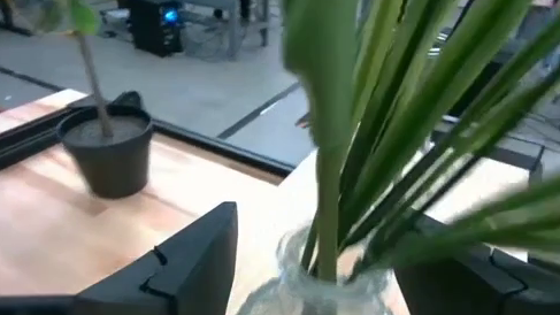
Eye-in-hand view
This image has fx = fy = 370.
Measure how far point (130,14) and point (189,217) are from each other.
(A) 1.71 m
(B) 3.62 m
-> B
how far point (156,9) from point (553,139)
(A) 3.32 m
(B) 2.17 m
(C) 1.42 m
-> A
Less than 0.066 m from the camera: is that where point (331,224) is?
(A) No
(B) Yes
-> A
